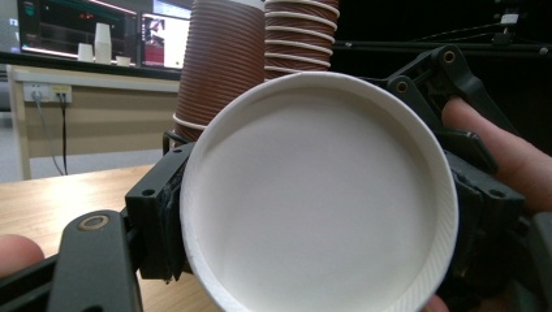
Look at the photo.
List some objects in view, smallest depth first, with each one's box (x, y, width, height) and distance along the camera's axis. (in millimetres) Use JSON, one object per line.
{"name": "brown ribbed paper cup", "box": [173, 0, 91, 140], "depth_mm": 231}
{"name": "white power outlet", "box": [23, 82, 28, 21], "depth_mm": 1245}
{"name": "white power outlet", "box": [51, 84, 21, 19], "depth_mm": 1293}
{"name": "computer monitor", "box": [17, 0, 121, 62], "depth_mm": 1485}
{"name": "computer monitor", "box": [141, 12, 49, 57], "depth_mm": 1946}

